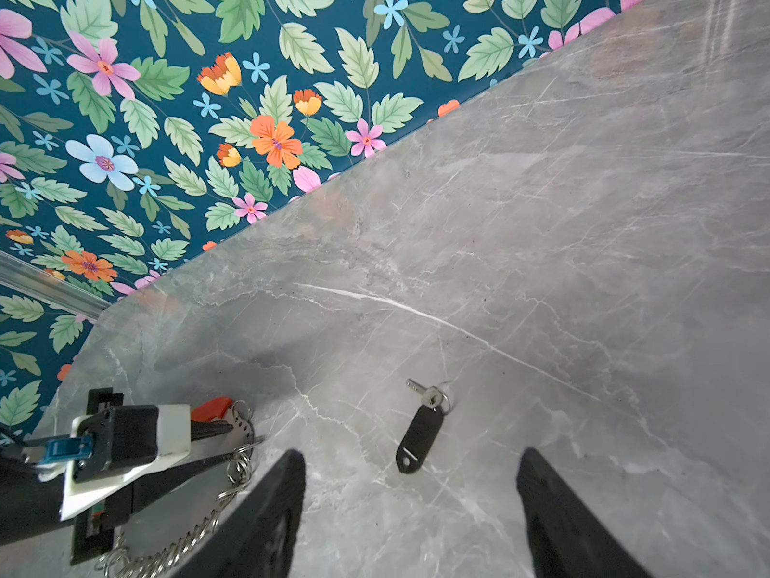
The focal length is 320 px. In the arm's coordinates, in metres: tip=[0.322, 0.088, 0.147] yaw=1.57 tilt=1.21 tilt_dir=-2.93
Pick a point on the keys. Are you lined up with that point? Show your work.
Keys: at (420, 437)
Going straight down, the gripper lands at: (520, 510)
Gap right in the image ≈ -0.060 m
Gap up in the image ≈ 0.044 m
Image right, in the arm's axes = (cos(yaw), sin(yaw)) = (cos(1.57), sin(1.57)) = (0.001, 1.000)
Image up, in the arm's axes = (-sin(yaw), cos(yaw)) = (-1.000, 0.001)
Move = gap right × image right + gap up × image up = -0.060 × (0.001, 1.000) + 0.044 × (-1.000, 0.001) = (-0.044, -0.060) m
New position = tip + move = (0.322, 0.088) + (-0.044, -0.060) = (0.278, 0.028) m
Distance to move = √((-0.044)² + (-0.060)²) = 0.074 m
Lined up (within 0.02 m)? 0.074 ≥ 0.02, so no
